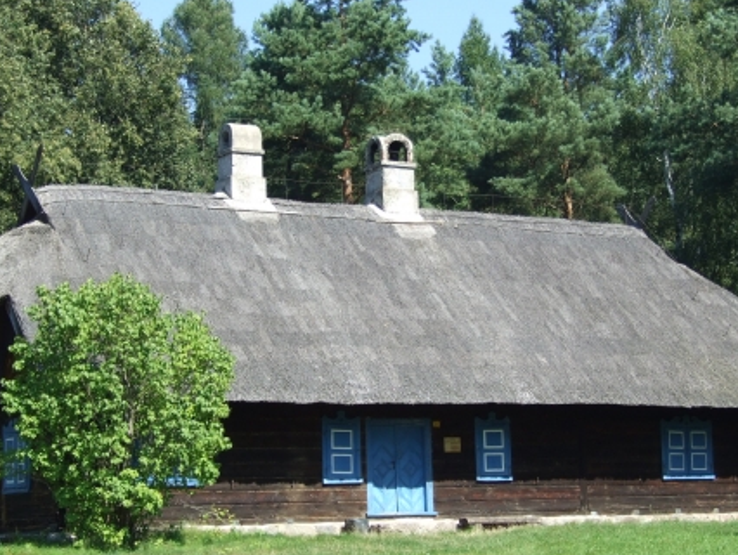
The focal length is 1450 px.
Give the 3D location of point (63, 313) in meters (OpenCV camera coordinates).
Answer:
(-3.89, 0.45, 18.49)

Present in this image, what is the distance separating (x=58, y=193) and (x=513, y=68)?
23.1 metres

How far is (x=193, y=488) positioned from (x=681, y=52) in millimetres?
28337

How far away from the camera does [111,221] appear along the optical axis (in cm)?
2378

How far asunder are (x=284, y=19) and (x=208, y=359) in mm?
23658

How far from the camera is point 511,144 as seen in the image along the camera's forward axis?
1673 inches

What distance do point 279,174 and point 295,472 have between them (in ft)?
63.1

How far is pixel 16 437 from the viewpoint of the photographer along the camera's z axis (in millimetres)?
22497

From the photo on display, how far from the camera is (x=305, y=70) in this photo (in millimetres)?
39042

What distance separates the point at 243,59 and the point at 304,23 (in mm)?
17651

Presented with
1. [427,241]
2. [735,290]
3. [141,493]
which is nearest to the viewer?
[141,493]

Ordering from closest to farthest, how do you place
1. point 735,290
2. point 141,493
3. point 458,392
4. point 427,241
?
point 141,493, point 458,392, point 427,241, point 735,290

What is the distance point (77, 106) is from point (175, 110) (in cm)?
266

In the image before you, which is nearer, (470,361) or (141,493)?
(141,493)

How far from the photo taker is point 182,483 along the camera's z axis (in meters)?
19.6

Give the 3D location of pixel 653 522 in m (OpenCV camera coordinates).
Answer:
(4.50, 3.87, 22.89)

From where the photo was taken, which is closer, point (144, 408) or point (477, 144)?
point (144, 408)

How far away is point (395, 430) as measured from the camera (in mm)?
23429

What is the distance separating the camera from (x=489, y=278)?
26340 millimetres

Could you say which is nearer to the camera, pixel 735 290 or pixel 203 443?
pixel 203 443

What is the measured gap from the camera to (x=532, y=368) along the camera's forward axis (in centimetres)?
2384

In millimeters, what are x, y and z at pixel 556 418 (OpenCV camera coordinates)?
(3193, 2399, 24655)

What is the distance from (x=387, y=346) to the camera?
23.1 m
